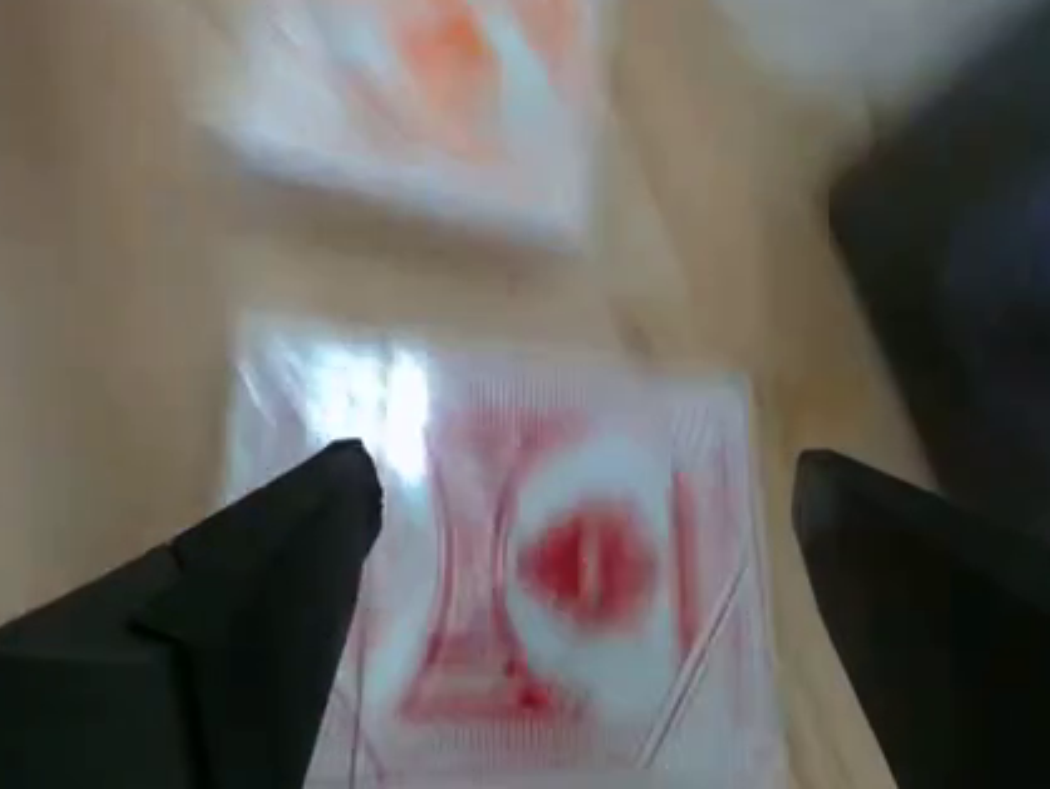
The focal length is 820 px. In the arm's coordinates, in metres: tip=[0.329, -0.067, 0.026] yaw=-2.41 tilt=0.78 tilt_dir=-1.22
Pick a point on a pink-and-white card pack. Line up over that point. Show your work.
Pink-and-white card pack: at (561, 662)
Going straight down, the gripper lands at: (491, 517)
Gap right in the picture ≈ 0.014 m
Gap up in the picture ≈ -0.023 m
Picture right, in the arm's axes = (cos(yaw), sin(yaw)) = (cos(-2.41), sin(-2.41)) = (-0.744, -0.668)
Picture up, in the arm's axes = (-sin(yaw), cos(yaw)) = (0.668, -0.744)
Move = gap right × picture right + gap up × picture up = 0.014 × (-0.744, -0.668) + (-0.023) × (0.668, -0.744) = (-0.026, 0.008) m
Target = tip + move = (0.329, -0.067) + (-0.026, 0.008) = (0.303, -0.059) m
Distance to move = √((-0.026)² + 0.008²) = 0.027 m
Lined up before the move (within 0.02 m)? 0.027 ≥ 0.02, so no
